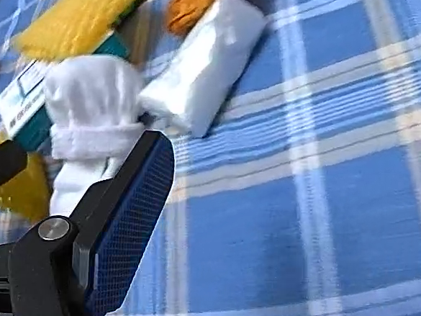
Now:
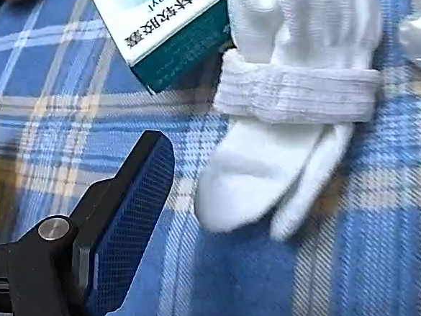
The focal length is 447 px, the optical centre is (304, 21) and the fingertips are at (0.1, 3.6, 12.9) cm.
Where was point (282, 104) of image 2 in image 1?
[73, 149]
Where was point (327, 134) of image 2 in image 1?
[108, 163]
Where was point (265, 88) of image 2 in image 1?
[65, 141]
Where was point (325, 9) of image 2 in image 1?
[91, 94]
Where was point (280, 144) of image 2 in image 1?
[85, 171]
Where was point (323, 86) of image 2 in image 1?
[96, 136]
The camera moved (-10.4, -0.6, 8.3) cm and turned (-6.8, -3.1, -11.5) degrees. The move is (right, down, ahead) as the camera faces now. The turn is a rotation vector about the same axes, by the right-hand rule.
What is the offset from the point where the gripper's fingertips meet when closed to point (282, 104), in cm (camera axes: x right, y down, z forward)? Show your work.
In image 1: (73, 149)
Lens distortion: too large to triangulate
Depth: about 11.8 cm
Right of the camera = (x - centre x) * depth / focal length = (282 - 304) * 11.8 / 447 = -0.6 cm
Down from the camera = (y - centre y) * depth / focal length = (104 - 21) * 11.8 / 447 = 2.2 cm
From the fingertips = (right, down, depth) - fingertips = (-0.6, 2.2, 11.8) - (0.1, 3.6, 12.9) = (-0.7, -1.4, -1.1) cm
Between the fingers? maybe
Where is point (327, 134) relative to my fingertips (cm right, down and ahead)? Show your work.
In image 1: (108, 163)
Lens distortion: too large to triangulate
Depth: about 12.4 cm
Right of the camera = (x - centre x) * depth / focal length = (327 - 304) * 12.4 / 447 = 0.6 cm
Down from the camera = (y - centre y) * depth / focal length = (134 - 21) * 12.4 / 447 = 3.1 cm
From the fingertips = (right, down, depth) - fingertips = (0.6, 3.1, 12.4) - (0.1, 3.6, 12.9) = (0.5, -0.5, -0.5) cm
Between the fingers? yes
